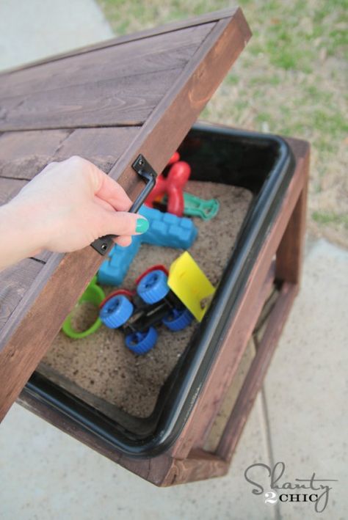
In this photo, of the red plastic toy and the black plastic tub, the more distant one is the red plastic toy.
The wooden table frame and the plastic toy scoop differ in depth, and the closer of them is the wooden table frame.
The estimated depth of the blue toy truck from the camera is 1.25 metres.
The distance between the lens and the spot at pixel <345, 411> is 1.34 metres.
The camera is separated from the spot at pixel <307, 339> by 1.43 metres.
